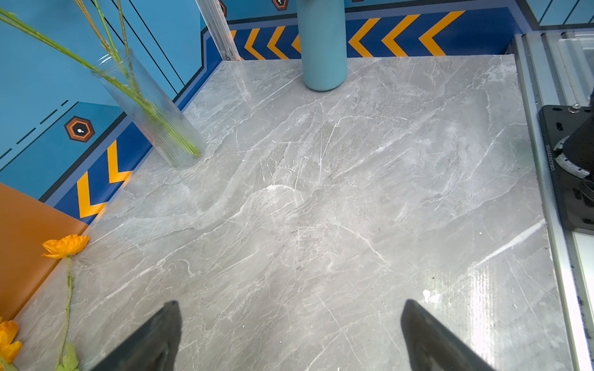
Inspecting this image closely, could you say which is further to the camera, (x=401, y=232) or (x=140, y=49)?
(x=140, y=49)

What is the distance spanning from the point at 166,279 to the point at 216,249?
86 millimetres

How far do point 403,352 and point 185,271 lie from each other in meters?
0.309

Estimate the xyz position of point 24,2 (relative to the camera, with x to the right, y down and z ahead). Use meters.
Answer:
(-0.431, -0.271, 0.343)

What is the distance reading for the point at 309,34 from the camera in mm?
430

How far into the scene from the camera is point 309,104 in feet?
1.625

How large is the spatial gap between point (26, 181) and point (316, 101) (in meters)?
0.549

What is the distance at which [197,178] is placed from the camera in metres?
0.450

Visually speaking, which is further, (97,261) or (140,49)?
(140,49)

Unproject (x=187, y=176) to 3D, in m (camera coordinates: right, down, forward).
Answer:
(-0.224, -0.018, 0.458)

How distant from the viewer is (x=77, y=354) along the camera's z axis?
0.315 metres

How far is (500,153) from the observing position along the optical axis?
1.133 feet

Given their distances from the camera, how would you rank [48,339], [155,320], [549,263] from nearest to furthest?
[155,320] < [549,263] < [48,339]

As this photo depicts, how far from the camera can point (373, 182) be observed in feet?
1.192

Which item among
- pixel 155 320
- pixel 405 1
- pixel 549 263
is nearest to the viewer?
pixel 155 320

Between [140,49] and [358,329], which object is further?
[140,49]

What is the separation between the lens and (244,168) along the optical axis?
1.436 feet

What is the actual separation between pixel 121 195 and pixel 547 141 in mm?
746

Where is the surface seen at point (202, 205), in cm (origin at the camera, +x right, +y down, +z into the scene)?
(-17.3, 3.4, 40.9)

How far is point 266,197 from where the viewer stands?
390mm

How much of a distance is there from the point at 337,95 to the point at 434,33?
0.882 ft

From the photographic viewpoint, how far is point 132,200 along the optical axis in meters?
0.453

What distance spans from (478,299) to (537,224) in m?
0.124
